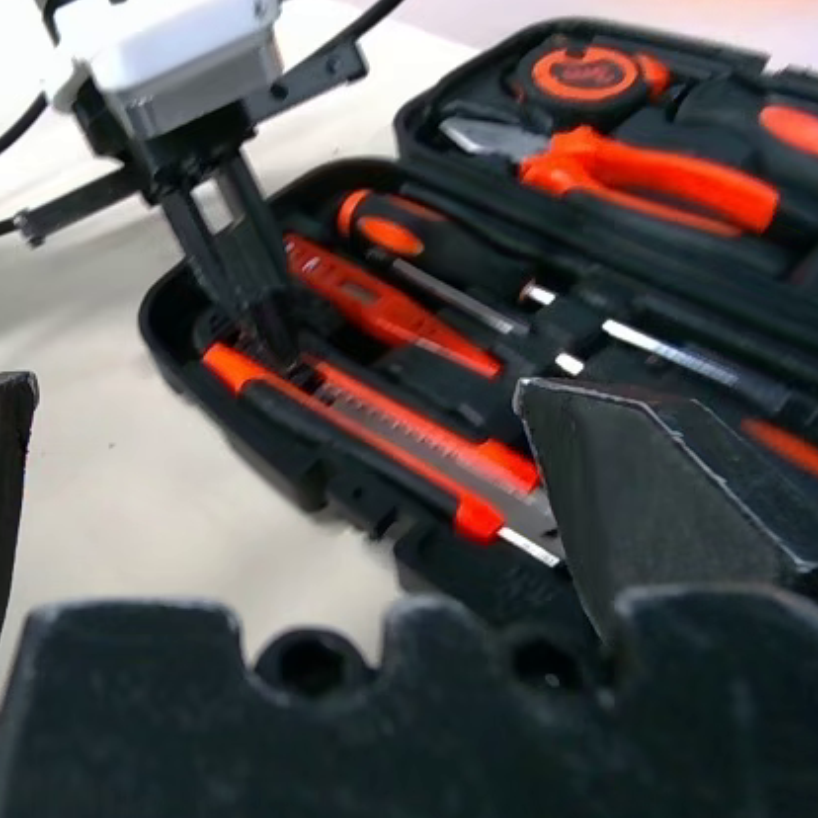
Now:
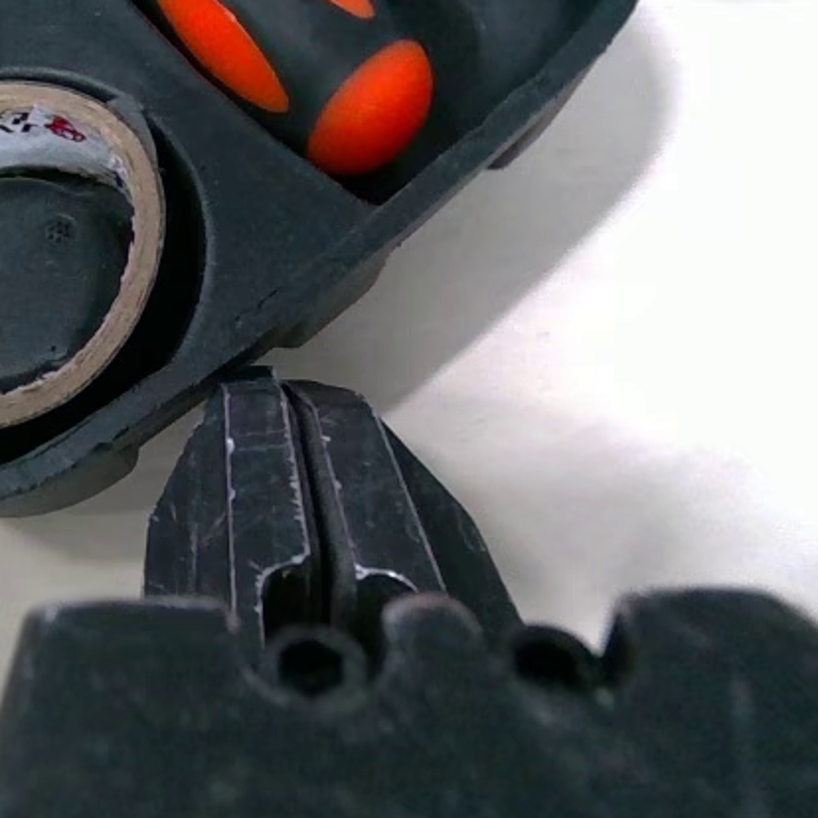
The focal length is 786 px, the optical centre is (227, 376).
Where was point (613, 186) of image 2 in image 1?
out of view
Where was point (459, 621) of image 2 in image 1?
on the gripper
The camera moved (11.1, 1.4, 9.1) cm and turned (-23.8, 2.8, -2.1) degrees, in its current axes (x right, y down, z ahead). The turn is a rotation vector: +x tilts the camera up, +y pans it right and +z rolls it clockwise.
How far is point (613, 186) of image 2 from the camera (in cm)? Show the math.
Same point in image 1: out of view, so can't triangulate
Estimated depth ≈ 12.6 cm
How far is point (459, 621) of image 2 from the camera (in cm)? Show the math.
Same point in image 1: it moves with the camera, so can't triangulate
Estimated depth ≈ 6.1 cm
